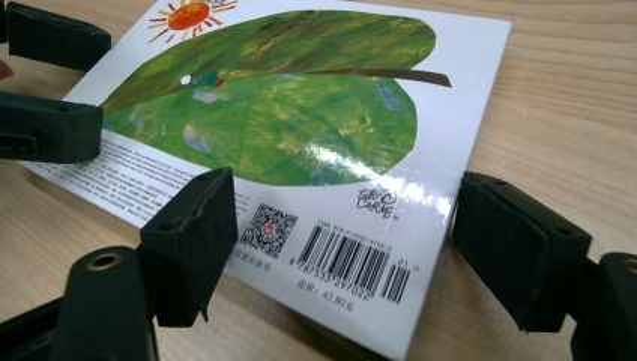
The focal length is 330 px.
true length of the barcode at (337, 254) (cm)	2.1
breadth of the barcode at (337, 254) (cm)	1.2
